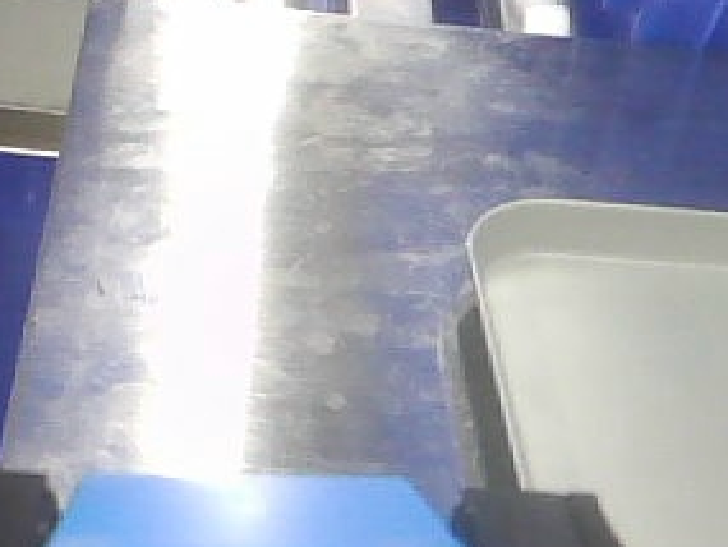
(1) Compute the depth of pixel (x=118, y=126) in camera coordinates. I need it in centimetres. Round it.
Solution: approx. 46 centimeters
(2) what's the real distance the steel table located at (x=246, y=254) to pixel (x=576, y=256)
I need it in centimetres. Round it.
Solution: approx. 11 centimeters
(3) The steel table located at (x=246, y=254): more than 91 centimeters from the lens or not?
Solution: no
(4) How distant is pixel (x=392, y=116) from pixel (x=100, y=486) in centimetres? Round it.
Solution: approx. 39 centimeters
(5) Ranking pixel (x=404, y=502) and pixel (x=576, y=256) by distance from the camera, which comes out farther?
Solution: pixel (x=576, y=256)
(6) How far from the camera would you say pixel (x=100, y=486) is in centimetres? Round it.
Solution: approx. 12 centimeters
(7) Can you tell me which is farther away, pixel (x=118, y=532) or pixel (x=72, y=310)?
Solution: pixel (x=72, y=310)
